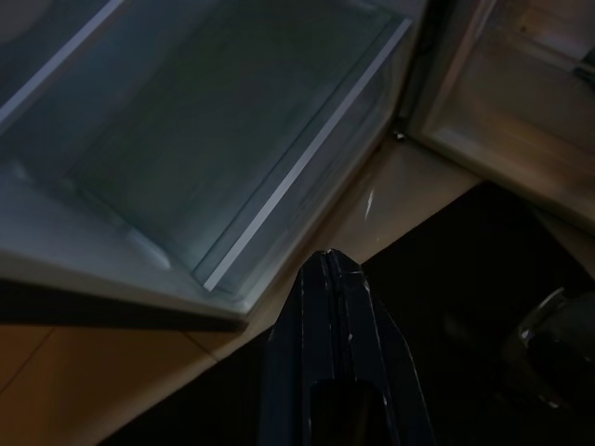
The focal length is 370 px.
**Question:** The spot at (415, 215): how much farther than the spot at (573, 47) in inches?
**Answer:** 12.2

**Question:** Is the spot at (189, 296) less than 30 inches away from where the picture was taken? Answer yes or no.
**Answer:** Yes.

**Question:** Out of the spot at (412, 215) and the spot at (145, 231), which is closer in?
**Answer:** spot at (145, 231)

